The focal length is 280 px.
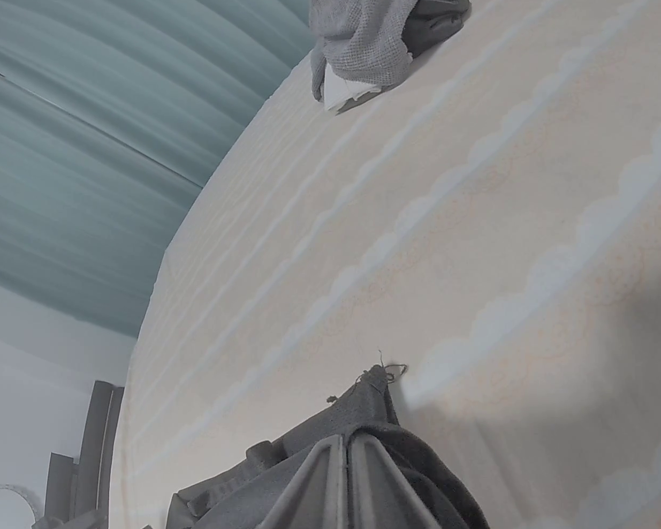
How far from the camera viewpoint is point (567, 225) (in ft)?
0.295

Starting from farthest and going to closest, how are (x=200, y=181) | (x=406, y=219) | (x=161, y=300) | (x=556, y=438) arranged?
(x=200, y=181) → (x=161, y=300) → (x=406, y=219) → (x=556, y=438)

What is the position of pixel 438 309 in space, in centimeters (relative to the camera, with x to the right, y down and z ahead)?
(4.9, 2.0, 11.9)

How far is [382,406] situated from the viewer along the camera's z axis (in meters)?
0.110

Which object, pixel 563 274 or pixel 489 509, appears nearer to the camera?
pixel 489 509

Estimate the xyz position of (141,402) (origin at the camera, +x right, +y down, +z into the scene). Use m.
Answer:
(-0.429, 0.295, 0.502)

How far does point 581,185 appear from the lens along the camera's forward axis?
3.55 inches

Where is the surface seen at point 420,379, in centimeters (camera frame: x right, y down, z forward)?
(3.9, 4.9, 10.9)

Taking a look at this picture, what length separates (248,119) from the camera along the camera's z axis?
1.326m

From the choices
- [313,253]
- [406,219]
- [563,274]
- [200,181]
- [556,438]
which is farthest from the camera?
[200,181]

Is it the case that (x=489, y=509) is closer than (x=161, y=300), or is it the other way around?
(x=489, y=509)

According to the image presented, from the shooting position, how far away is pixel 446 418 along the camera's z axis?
3.68 inches

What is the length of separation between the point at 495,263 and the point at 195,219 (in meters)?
1.004

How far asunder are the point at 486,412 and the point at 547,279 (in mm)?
55

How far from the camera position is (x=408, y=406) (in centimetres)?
10.7

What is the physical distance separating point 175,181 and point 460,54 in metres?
1.604

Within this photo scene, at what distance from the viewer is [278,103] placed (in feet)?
2.453

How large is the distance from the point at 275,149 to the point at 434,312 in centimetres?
44.2

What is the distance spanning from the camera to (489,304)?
102mm

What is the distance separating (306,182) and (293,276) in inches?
4.66

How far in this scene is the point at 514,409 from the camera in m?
0.077

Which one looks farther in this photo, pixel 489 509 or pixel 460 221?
pixel 460 221

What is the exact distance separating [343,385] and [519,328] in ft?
0.296
